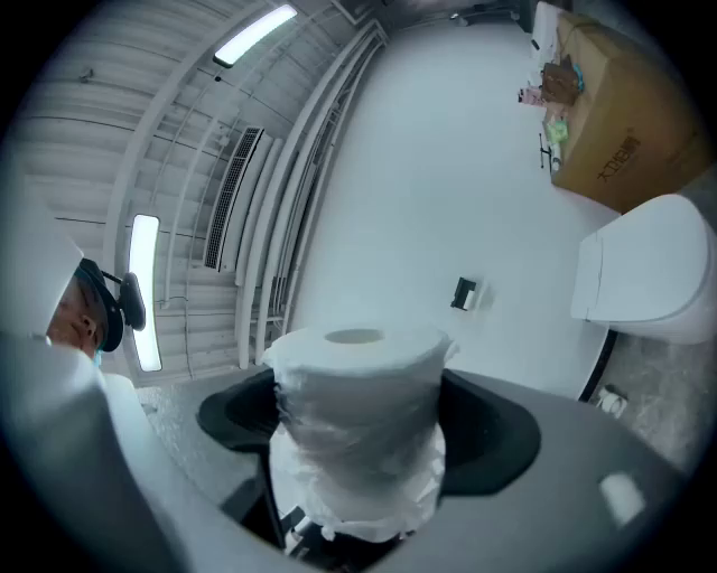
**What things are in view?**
In view are a toilet paper roll in a black gripper, a white toilet, a cardboard box with small items by it, a small black wall fixture, ceiling lights and a person in a dark cap.

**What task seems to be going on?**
A gripper is holding a toilet paper roll, seemingly to put it on the wall holder.

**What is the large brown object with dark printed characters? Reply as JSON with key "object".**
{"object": "cardboard box"}

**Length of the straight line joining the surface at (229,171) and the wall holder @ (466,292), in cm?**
about 209.1 centimeters

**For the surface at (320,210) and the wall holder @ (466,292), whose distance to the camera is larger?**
the surface at (320,210)

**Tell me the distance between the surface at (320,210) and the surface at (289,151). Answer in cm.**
about 67.9 centimeters

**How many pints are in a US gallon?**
There are 8 pints in a US gallon.

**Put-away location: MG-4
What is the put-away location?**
MG-4

